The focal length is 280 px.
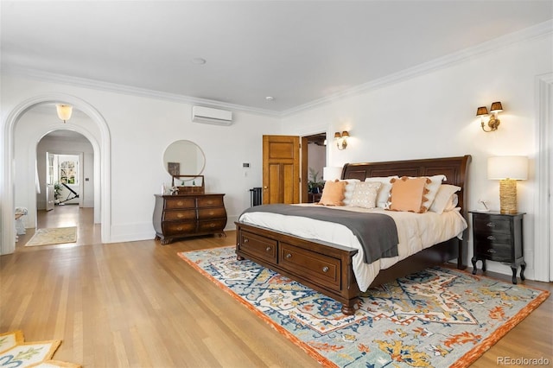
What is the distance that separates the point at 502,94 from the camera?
3322mm

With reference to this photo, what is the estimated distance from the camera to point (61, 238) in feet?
17.0

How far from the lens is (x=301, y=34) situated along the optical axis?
314 centimetres

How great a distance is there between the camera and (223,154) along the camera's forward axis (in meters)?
6.10

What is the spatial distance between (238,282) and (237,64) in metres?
2.87

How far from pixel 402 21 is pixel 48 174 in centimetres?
1179

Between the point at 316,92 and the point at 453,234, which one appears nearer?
the point at 453,234

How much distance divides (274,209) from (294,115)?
3642mm

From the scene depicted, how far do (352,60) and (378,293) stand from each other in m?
2.93

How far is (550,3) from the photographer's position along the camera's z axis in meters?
2.60

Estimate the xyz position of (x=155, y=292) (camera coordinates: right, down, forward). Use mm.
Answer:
(-1157, 1041, 2730)

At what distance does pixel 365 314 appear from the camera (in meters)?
2.28

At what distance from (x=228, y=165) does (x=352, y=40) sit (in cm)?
370

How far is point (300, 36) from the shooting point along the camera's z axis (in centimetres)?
318

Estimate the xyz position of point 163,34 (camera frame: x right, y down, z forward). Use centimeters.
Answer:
(-124, -163, 312)

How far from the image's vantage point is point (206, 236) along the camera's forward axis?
5488 millimetres

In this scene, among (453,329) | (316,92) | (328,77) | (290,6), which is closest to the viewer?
(453,329)

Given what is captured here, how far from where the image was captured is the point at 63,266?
3.54 m

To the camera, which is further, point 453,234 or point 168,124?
point 168,124

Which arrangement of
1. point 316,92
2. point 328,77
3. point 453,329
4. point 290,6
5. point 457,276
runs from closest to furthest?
point 453,329
point 290,6
point 457,276
point 328,77
point 316,92

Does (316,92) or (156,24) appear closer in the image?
(156,24)

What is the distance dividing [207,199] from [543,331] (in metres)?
4.63

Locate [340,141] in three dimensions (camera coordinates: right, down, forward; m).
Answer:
(1.19, -0.79, 5.26)
